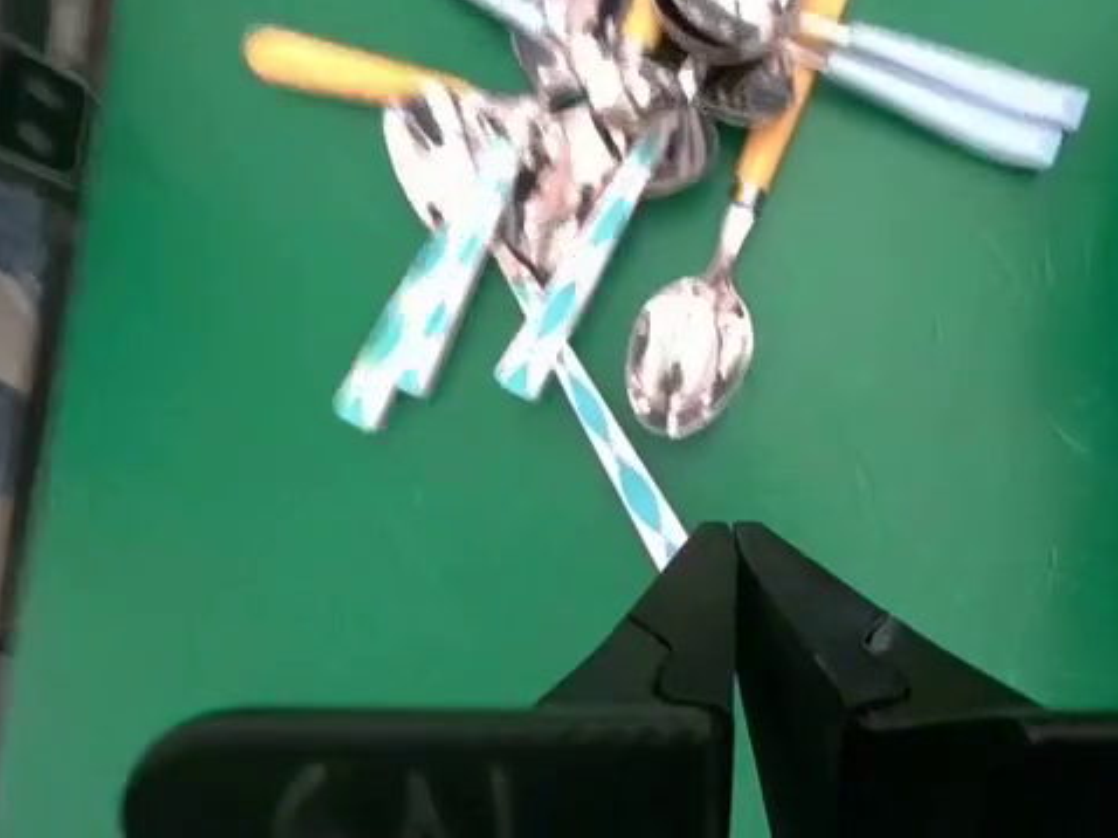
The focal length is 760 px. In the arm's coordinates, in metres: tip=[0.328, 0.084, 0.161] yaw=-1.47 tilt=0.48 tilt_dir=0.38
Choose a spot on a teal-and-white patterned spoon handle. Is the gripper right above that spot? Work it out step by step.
Teal-and-white patterned spoon handle: pixel (522, 371)
Going straight down, the gripper lands at: (752, 525)
Offset right in the picture ≈ -0.079 m
Offset up in the picture ≈ 0.053 m
Picture right, in the arm's axes = (cos(yaw), sin(yaw)) = (cos(-1.47), sin(-1.47)) = (0.101, -0.995)
Picture up, in the arm's axes = (-sin(yaw), cos(yaw)) = (0.995, 0.101)
Move = offset right × picture right + offset up × picture up = -0.079 × (0.101, -0.995) + 0.053 × (0.995, 0.101) = (0.045, 0.084) m
New position = tip + move = (0.328, 0.084) + (0.045, 0.084) = (0.373, 0.168) m
Length of the move = √(0.045² + 0.084²) = 0.095 m
Lined up (within 0.02 m)? 0.095 ≥ 0.02, so no
